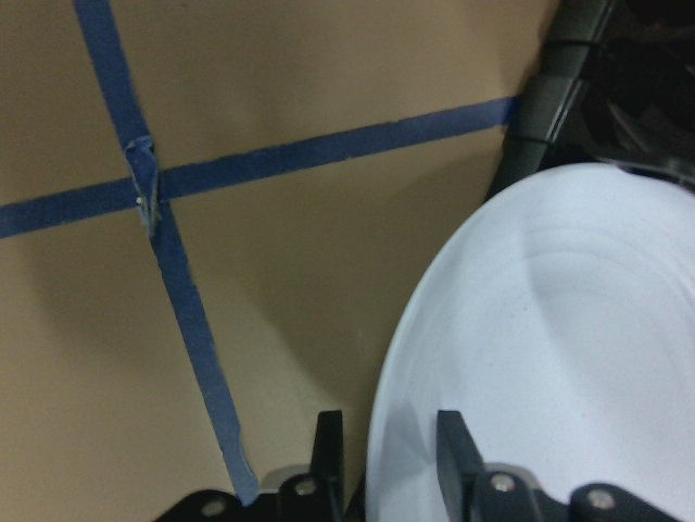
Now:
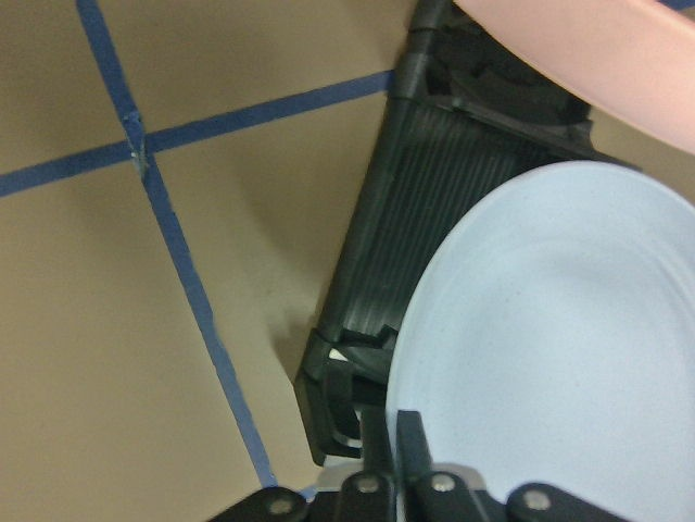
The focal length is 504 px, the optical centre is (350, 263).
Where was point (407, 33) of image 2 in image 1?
[542, 45]
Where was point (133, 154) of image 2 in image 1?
[139, 200]
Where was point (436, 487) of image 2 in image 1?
on the gripper
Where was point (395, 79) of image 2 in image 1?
[520, 111]
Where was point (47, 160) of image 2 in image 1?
[7, 204]
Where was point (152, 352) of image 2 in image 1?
[148, 482]
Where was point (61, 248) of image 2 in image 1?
[21, 335]
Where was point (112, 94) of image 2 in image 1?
[113, 109]
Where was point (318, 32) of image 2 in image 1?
[421, 36]
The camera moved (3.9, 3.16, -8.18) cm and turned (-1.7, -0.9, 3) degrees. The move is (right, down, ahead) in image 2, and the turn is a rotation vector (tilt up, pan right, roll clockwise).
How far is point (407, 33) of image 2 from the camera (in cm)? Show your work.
Same point in image 1: (542, 45)
Lens distortion: small
Without the rotation = (542, 45) rotated by (1.7, 0.9, -3) degrees = (542, 15)
Parallax in x = 542 − 407 = 135 px
Pixels from centre = 542 − 350 = 192 px
Depth = (focal length × move right − pixels from centre × move ahead) ÷ parallax = (504 × 3.9 − 192 × (-8.18)) ÷ 135 = (1965.6 − (-1570.56)) ÷ 135 = 3536.16 ÷ 135 = 26.2 cm
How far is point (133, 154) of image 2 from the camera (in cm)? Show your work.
Same point in image 1: (139, 200)
Lens distortion: small
Without the rotation = (139, 200) rotated by (1.7, 0.9, -3) degrees = (144, 196)
Parallax in y = 196 − 154 = 42 px
Pixels from centre = 196 − 263 = -67 px
Depth = (focal length × move down − pixels from centre × move ahead) ÷ parallax = (504 × 3.16 − (-67) × (-8.18)) ÷ 42 = (1592.64 − 548.06) ÷ 42 = 1044.58 ÷ 42 = 24.9 cm
